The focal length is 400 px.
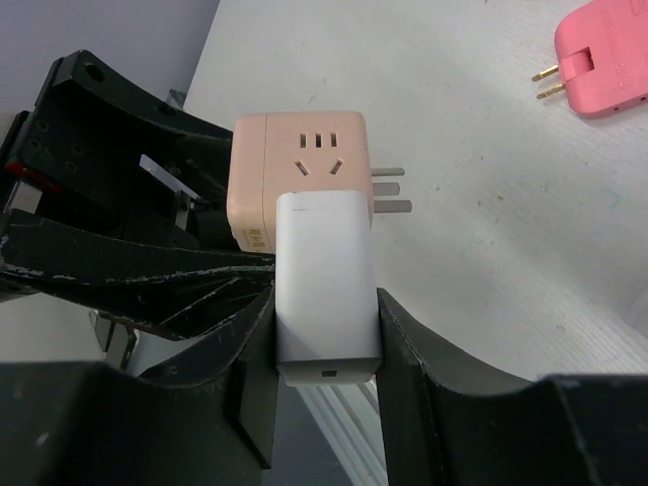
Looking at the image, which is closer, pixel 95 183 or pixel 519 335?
pixel 95 183

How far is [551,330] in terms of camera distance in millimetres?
256

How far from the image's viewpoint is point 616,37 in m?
0.219

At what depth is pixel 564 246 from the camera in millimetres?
251

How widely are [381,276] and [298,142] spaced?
0.684 feet

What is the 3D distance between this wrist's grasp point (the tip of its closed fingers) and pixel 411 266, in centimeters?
19.2

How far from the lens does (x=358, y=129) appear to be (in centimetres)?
16.7

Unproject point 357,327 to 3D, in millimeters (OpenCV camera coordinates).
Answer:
(7, 22, 113)

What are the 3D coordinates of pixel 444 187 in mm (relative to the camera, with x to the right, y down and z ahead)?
(87, -48, 308)

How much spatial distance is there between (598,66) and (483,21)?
0.097m

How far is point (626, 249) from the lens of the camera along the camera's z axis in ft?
0.749

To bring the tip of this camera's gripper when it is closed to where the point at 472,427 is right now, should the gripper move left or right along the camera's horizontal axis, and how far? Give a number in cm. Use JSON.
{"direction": "right", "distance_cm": 1.9}

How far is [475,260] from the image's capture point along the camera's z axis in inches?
11.48

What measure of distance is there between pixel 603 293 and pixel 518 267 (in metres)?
0.051

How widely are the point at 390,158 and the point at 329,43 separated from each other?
0.147 meters

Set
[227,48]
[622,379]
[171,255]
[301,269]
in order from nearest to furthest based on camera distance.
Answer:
[622,379] → [301,269] → [171,255] → [227,48]

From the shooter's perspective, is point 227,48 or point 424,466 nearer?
point 424,466

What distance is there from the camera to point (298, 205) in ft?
0.444

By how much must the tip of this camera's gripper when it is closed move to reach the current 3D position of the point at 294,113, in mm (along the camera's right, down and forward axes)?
(-15, -76, 21)

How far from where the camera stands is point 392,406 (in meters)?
0.098

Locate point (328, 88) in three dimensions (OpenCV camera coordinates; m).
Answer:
(-0.004, -0.160, 0.396)

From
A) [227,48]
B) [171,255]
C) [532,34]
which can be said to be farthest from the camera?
[227,48]

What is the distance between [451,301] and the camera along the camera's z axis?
305 mm

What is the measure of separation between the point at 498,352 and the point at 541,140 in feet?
0.484

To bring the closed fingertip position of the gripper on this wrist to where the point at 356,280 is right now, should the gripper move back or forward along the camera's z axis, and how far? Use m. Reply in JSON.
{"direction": "back", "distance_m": 0.030}

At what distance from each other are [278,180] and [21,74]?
0.547 meters
